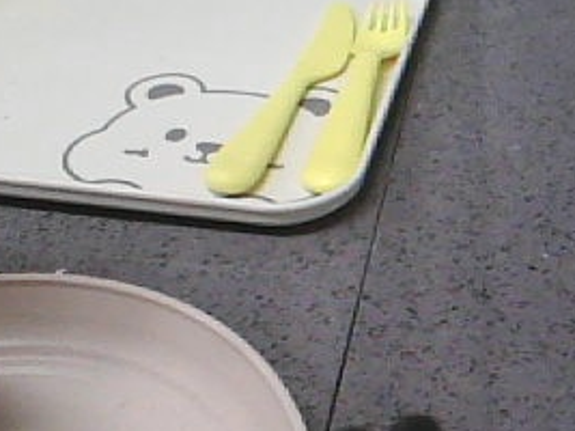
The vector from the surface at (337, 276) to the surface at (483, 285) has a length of 5 cm.
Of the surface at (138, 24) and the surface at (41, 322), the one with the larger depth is the surface at (138, 24).
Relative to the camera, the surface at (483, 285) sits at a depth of 37 cm.
